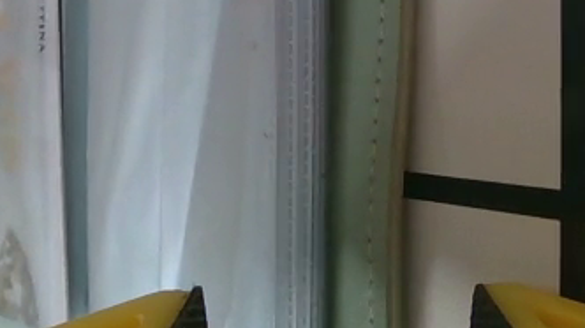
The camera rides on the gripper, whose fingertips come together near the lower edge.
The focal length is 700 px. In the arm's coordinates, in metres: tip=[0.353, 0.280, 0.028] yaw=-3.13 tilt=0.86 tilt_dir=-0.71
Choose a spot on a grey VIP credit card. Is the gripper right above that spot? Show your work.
Grey VIP credit card: at (4, 29)
Spot straight below the gripper: (406, 299)
Gap right in the image ≈ -0.116 m
Gap up in the image ≈ 0.050 m
Image right, in the arm's axes = (cos(yaw), sin(yaw)) = (cos(-3.13), sin(-3.13)) = (-1.000, -0.012)
Image up, in the arm's axes = (-sin(yaw), cos(yaw)) = (0.012, -1.000)
Move = gap right · image right + gap up · image up = -0.116 · (-1.000, -0.012) + 0.050 · (0.012, -1.000) = (0.117, -0.049) m
Goal = tip + move = (0.353, 0.280) + (0.117, -0.049) = (0.470, 0.231) m
Length of the move = √(0.117² + (-0.049)²) = 0.127 m
Lined up (within 0.02 m)? 0.127 ≥ 0.02, so no
